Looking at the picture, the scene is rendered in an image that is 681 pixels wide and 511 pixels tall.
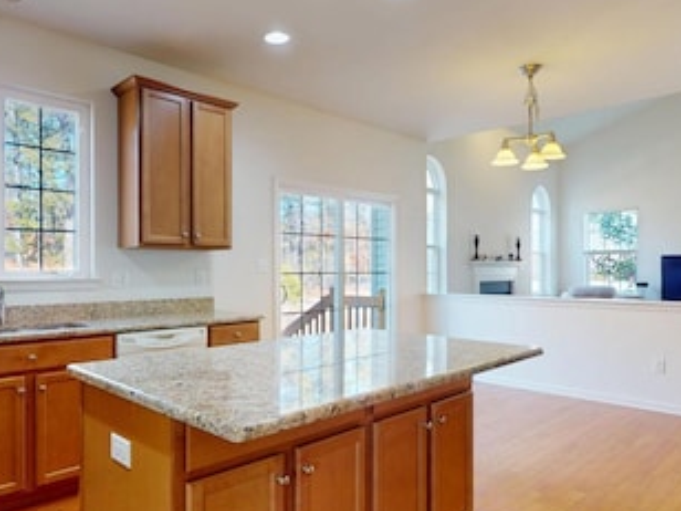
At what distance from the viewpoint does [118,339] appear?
2.95 metres

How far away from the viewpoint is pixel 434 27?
11.5ft

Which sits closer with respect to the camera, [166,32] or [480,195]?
[166,32]

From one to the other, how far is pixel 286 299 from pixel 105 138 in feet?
6.76

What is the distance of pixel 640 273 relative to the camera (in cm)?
1006

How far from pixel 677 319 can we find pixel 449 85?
2732 millimetres

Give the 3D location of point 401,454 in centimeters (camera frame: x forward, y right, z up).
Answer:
(203, 21, -73)

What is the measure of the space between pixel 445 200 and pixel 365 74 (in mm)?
3635

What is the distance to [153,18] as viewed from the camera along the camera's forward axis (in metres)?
3.20

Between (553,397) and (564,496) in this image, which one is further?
(553,397)

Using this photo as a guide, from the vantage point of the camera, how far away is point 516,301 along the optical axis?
580 cm

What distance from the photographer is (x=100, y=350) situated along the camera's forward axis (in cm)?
287

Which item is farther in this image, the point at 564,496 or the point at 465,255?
the point at 465,255

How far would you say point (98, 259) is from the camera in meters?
3.47

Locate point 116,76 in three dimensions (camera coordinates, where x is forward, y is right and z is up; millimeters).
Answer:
(3590, -1523, 1200)

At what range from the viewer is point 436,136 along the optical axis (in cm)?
640

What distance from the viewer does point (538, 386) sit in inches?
222

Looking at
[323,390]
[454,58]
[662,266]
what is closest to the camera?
[323,390]

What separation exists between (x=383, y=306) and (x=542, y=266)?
29.1ft

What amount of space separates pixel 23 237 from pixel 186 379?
7.08 ft

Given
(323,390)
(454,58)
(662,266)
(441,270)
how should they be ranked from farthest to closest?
(662,266) → (441,270) → (454,58) → (323,390)

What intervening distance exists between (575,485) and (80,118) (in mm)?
3724

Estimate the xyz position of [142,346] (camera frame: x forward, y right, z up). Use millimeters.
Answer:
(3065, -1155, -524)
